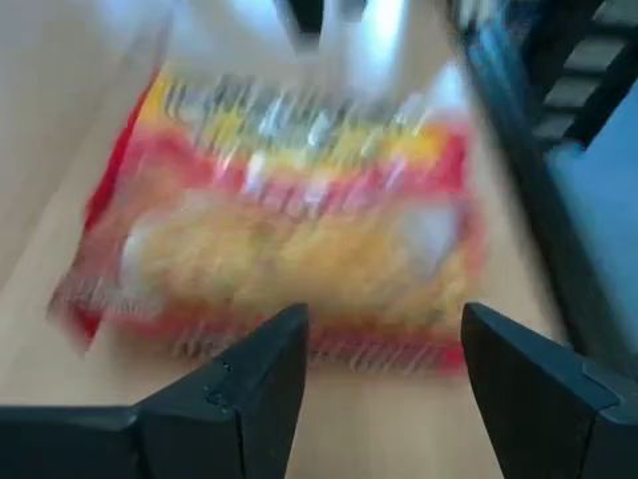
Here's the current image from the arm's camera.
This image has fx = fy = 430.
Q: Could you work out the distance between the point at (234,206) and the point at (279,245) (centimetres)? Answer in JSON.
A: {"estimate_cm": 2.1}
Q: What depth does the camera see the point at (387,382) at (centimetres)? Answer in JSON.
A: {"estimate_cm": 13.9}
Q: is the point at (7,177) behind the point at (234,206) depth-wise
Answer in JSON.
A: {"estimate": true}
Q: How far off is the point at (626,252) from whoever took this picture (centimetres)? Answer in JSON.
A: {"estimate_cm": 125.3}
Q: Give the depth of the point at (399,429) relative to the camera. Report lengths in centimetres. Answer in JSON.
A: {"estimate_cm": 13.0}
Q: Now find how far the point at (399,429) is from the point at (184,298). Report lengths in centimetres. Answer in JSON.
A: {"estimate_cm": 7.6}
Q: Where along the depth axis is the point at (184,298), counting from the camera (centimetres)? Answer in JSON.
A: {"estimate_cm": 12.6}
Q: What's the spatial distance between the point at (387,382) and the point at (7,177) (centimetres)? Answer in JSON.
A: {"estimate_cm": 17.3}
